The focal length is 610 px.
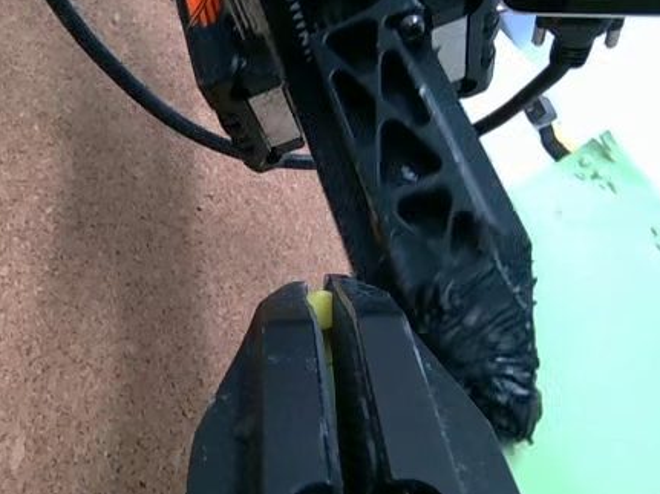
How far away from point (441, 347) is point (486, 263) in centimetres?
1.5

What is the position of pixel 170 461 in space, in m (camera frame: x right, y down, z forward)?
(-0.047, 0.063, 0.174)

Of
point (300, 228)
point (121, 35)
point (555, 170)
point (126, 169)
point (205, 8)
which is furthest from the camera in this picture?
point (300, 228)

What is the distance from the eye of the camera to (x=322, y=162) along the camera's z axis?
0.11 metres

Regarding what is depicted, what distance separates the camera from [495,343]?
99 millimetres

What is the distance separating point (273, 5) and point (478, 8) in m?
0.04

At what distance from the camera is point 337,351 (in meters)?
0.08

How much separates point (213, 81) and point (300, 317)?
8.3 cm

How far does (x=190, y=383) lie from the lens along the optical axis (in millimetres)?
192

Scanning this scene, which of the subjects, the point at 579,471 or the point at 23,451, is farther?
the point at 23,451

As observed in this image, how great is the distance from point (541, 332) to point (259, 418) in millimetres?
63

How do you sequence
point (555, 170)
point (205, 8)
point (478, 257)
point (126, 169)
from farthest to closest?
point (126, 169) > point (205, 8) > point (555, 170) > point (478, 257)

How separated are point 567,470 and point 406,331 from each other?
0.05m

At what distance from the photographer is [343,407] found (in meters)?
0.08

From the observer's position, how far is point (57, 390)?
0.507 ft

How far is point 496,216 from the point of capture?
100mm

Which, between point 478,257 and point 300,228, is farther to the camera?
point 300,228

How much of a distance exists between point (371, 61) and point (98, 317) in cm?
11.4

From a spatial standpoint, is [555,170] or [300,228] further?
[300,228]

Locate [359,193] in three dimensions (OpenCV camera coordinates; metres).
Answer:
(0.005, -0.009, 0.106)

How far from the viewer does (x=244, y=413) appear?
68mm

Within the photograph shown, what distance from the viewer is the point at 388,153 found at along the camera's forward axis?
0.351ft

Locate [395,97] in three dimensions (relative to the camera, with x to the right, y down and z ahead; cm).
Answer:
(1.1, -2.7, 10.8)
